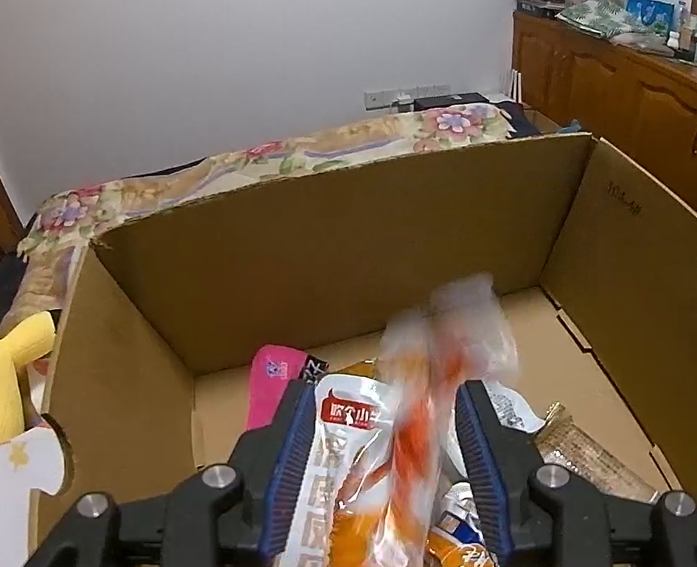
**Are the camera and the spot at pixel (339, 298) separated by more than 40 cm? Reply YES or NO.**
NO.

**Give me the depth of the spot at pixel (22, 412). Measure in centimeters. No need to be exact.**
About 46 cm.

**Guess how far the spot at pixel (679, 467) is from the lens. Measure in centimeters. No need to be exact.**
About 18 cm.

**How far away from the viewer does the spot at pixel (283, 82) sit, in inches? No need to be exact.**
About 67 in.

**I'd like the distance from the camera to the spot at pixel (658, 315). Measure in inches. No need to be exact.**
About 8 in.

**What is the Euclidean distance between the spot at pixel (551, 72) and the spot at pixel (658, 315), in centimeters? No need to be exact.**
About 181 cm.

